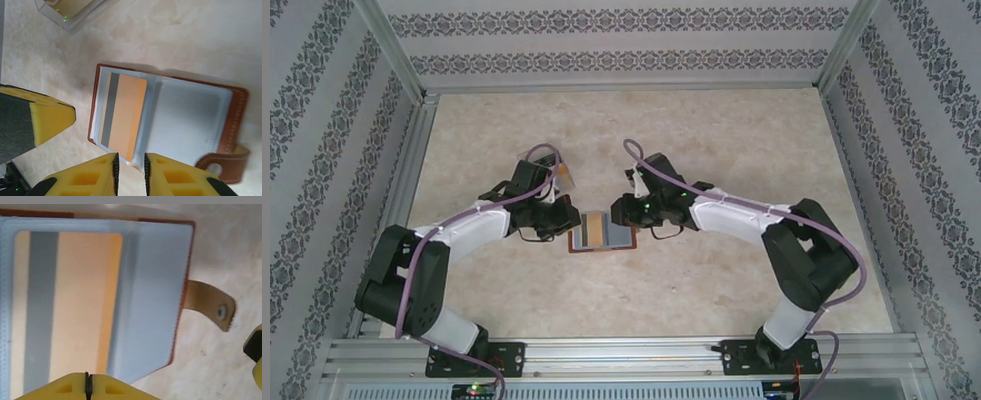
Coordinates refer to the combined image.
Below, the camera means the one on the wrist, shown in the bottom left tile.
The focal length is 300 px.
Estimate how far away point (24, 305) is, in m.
0.120
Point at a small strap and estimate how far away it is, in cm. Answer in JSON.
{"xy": [212, 305], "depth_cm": 19.1}
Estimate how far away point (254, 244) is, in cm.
27.1
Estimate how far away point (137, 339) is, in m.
0.174
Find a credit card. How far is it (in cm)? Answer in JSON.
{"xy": [69, 300], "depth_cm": 13.4}
